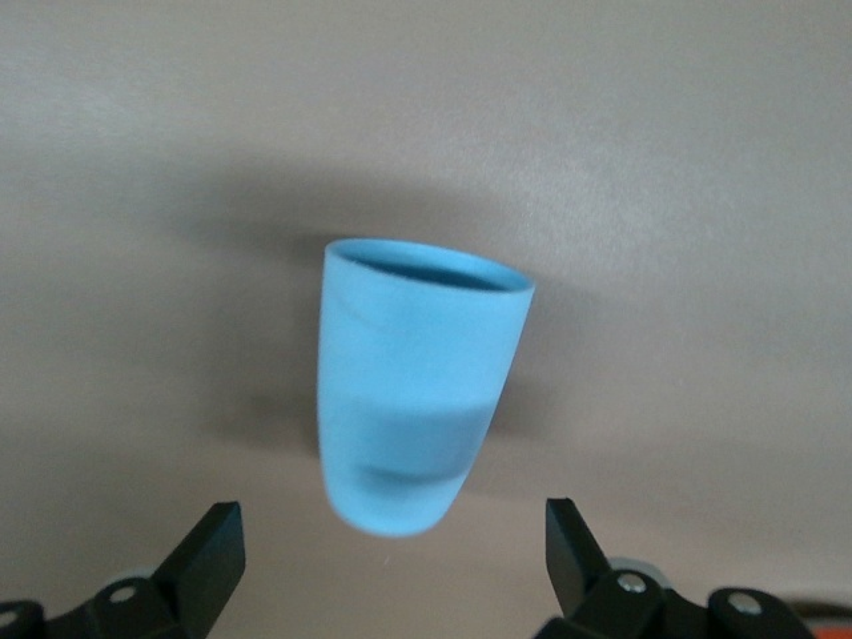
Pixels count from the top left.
### The light blue cup at <421, 325> — real length? In meters, please. Answer in JSON.
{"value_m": 0.115}

